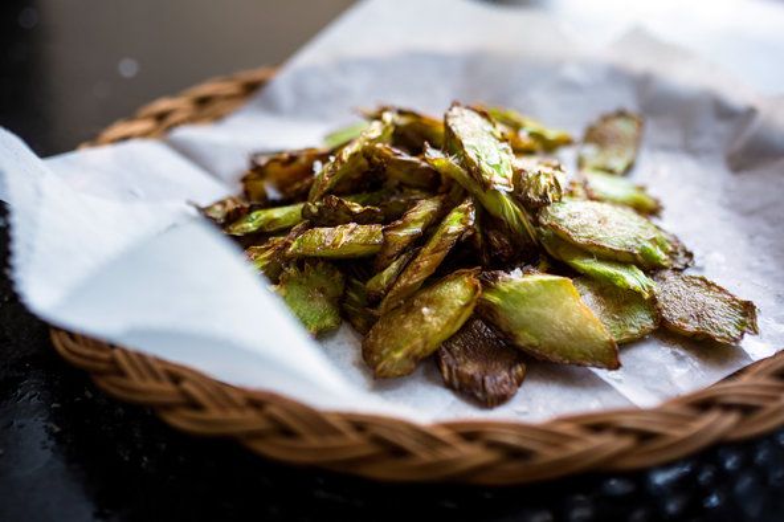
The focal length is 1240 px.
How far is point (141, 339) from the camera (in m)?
0.326
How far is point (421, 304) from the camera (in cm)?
37.1
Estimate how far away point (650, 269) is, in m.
0.405
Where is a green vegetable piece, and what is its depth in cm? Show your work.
Pixel: (548, 319)
Endpoints: (486, 286), (619, 362)
Span in the image = √((619 - 486)² + (362 - 286)²) = 153 px
Actual span ≈ 4.5 cm
Depth = focal length × actual span / span in the image = 1240 × 4.5 / 153 = 36.5 cm
